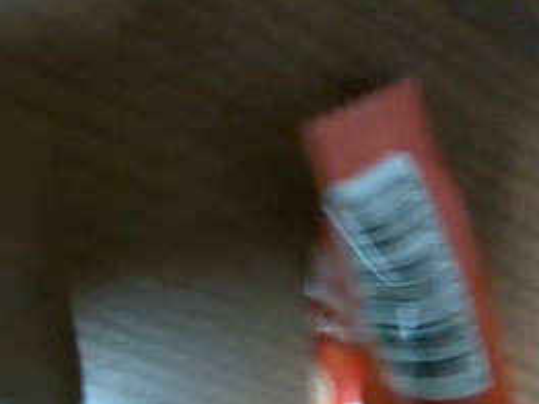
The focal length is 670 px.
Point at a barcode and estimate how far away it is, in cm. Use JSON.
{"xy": [420, 316], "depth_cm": 9.4}
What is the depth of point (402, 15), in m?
0.09
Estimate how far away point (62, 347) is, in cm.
9.9
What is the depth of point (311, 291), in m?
0.10
